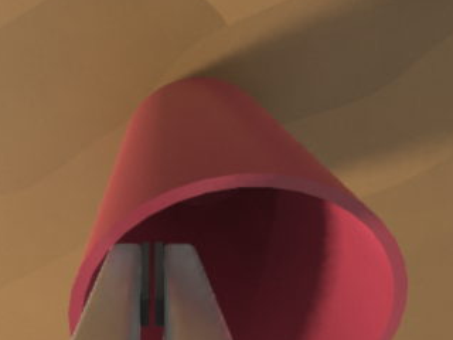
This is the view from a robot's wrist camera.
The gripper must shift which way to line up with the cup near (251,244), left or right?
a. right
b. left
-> a. right
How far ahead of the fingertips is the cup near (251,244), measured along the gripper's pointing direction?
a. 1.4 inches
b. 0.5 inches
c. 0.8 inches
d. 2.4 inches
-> d. 2.4 inches
